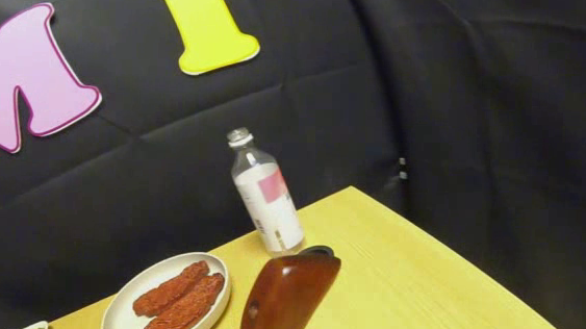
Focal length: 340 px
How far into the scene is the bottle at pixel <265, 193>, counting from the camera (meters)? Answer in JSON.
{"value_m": 0.389}
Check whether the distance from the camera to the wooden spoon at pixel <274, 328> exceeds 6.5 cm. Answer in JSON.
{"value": true}
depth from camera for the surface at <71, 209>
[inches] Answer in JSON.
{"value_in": 20.2}
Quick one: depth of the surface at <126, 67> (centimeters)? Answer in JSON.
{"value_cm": 52.1}
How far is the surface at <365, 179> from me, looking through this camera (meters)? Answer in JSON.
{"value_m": 0.737}
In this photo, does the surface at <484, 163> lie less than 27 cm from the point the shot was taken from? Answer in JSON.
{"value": false}
